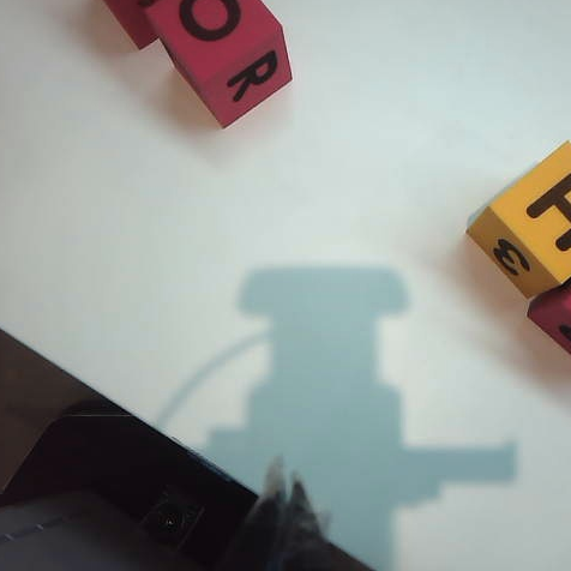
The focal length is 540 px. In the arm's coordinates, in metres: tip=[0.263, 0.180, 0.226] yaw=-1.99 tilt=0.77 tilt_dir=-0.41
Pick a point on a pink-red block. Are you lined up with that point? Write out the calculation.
Pink-red block: pixel (223, 40)
Going straight down, the gripper lands at: (328, 432)
Gap right in the picture ≈ -0.055 m
Gap up in the picture ≈ 0.189 m
Picture right, in the arm's axes = (cos(yaw), sin(yaw)) = (cos(-1.99), sin(-1.99)) = (-0.407, -0.913)
Picture up, in the arm's axes = (-sin(yaw), cos(yaw)) = (0.913, -0.407)
Move = gap right × picture right + gap up × picture up = -0.055 × (-0.407, -0.913) + 0.189 × (0.913, -0.407) = (0.195, -0.027) m
Target = tip + move = (0.263, 0.180) + (0.195, -0.027) = (0.458, 0.153) m
Length of the move = √(0.195² + (-0.027)²) = 0.197 m
Lined up (within 0.02 m)? 0.197 ≥ 0.02, so no
